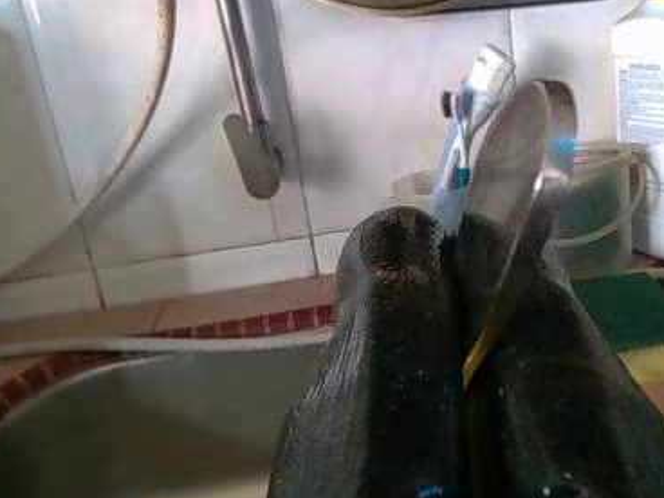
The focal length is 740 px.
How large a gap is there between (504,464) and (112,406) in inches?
21.55

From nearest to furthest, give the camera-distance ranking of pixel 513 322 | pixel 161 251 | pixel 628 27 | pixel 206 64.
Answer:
pixel 513 322
pixel 628 27
pixel 206 64
pixel 161 251

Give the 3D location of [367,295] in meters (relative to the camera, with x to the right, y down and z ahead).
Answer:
(0.004, 0.005, 0.074)

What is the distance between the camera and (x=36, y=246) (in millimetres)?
612

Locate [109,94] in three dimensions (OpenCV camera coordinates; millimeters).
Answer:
(-174, -121, 574)

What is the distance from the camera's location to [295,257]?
63.1cm

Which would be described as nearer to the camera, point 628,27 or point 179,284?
point 628,27

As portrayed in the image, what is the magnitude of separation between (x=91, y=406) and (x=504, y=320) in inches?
21.27

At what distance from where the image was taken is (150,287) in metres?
0.637

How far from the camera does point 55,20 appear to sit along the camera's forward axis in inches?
21.84

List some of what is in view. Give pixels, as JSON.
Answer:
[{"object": "thin metal utensil", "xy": [511, 170]}]

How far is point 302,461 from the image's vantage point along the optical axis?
2.44 inches

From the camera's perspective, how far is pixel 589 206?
505 mm

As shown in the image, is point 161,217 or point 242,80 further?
point 161,217

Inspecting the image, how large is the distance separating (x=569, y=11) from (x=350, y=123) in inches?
7.97

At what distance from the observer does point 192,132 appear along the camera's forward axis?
1.932 feet

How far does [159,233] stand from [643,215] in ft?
1.292

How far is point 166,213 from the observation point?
0.614 meters
